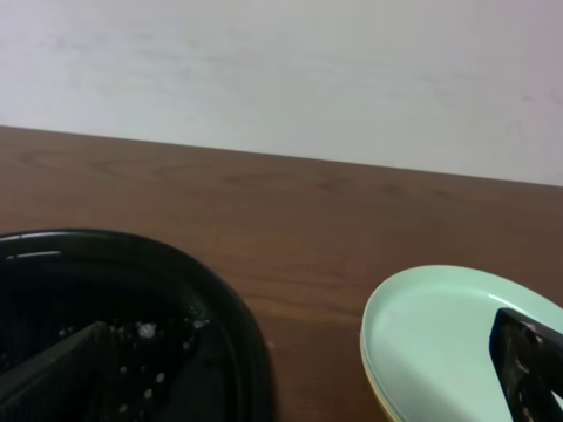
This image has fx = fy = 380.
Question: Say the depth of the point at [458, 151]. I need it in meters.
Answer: 0.58 m

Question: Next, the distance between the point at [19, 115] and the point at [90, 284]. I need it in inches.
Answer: 18 in

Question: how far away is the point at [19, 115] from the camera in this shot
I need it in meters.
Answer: 0.63 m

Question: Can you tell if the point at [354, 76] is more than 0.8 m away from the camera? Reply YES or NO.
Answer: NO

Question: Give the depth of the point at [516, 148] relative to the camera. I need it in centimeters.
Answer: 57 cm

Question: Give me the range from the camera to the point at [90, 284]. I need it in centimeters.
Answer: 34 cm

